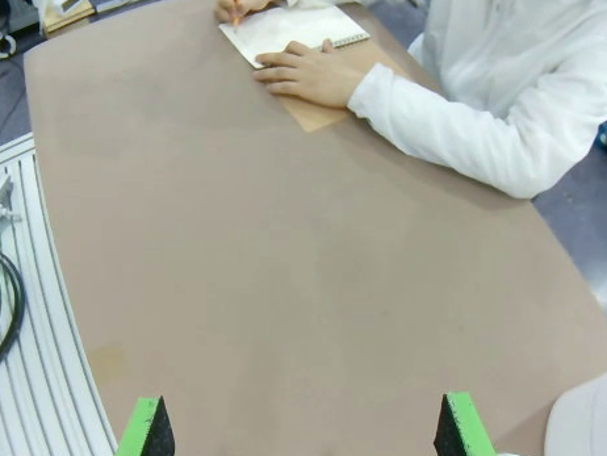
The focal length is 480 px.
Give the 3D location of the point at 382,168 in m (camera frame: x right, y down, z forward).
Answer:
(0.104, -0.078, 0.619)

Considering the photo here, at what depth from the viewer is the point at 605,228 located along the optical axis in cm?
178.2

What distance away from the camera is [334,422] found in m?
0.453

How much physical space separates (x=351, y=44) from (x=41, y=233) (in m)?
0.583

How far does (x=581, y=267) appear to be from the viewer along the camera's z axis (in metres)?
1.671

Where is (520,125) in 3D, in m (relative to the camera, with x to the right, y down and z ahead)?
(0.281, -0.138, 0.571)

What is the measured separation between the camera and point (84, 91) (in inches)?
25.87

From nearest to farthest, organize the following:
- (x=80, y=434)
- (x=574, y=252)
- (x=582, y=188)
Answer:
(x=80, y=434) < (x=574, y=252) < (x=582, y=188)

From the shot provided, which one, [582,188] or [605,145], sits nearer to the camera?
[582,188]

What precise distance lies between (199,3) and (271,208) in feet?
1.521

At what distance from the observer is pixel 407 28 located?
2215mm

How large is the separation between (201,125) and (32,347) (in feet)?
1.306

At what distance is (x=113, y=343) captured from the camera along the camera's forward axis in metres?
0.473

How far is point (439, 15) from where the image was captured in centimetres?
73.4

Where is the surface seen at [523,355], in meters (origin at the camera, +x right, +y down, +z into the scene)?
(0.258, 0.145, 0.503)

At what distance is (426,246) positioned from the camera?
0.565 m

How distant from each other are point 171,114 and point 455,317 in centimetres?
45.8

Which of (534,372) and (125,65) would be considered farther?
(125,65)

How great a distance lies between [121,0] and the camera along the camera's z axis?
221.5 cm

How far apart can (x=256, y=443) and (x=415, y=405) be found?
0.170 m

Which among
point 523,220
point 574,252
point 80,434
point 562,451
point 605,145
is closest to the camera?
point 562,451

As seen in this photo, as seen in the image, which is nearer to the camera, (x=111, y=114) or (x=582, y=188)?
(x=111, y=114)

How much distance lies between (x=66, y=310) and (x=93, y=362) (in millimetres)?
197
